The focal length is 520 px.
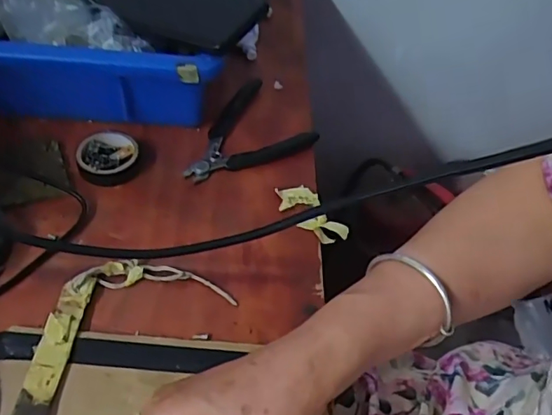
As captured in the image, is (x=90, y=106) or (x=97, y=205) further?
(x=90, y=106)

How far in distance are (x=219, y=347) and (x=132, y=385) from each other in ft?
0.181

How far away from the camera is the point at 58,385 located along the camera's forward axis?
294 mm

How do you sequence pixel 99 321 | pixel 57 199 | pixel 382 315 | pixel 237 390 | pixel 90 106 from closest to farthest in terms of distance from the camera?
1. pixel 237 390
2. pixel 382 315
3. pixel 99 321
4. pixel 57 199
5. pixel 90 106

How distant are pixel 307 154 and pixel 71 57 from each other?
200 mm

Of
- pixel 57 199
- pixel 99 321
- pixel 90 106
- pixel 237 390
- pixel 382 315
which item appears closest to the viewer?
pixel 237 390

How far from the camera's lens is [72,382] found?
29.7cm

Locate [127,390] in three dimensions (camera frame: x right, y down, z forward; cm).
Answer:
(-8.6, 10.5, 29.9)

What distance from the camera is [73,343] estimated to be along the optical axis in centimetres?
31.2

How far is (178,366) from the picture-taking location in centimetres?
31.0

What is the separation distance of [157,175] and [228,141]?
2.76 inches

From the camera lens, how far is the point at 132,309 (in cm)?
33.5

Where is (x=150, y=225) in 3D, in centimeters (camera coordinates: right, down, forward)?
(-9.2, 1.3, 38.2)

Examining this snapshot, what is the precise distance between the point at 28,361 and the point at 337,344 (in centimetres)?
18.4

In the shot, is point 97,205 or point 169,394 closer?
point 169,394

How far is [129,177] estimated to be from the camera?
0.408m

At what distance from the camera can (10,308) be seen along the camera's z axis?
33.1 cm

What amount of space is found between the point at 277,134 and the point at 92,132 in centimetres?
15.5

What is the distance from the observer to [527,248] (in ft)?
1.025

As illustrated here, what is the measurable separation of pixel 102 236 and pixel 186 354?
0.116 meters

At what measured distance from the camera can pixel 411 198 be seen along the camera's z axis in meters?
0.833

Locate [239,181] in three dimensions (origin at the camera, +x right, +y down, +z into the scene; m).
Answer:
(-0.029, -0.020, 0.413)

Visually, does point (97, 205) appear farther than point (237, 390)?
Yes
